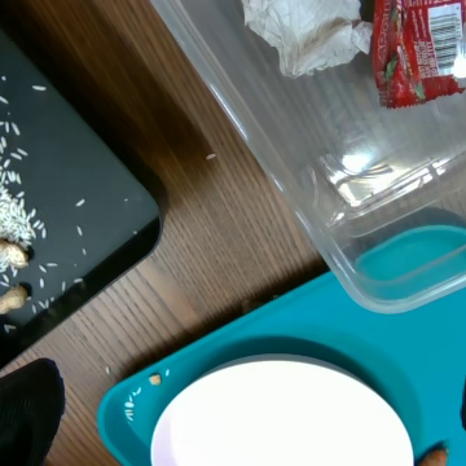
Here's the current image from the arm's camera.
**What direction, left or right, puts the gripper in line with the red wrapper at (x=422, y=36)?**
right

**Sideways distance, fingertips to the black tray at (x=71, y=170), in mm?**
left by 116

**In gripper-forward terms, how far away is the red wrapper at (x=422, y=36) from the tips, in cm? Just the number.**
14.8

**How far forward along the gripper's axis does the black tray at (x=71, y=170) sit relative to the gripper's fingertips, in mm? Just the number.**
173

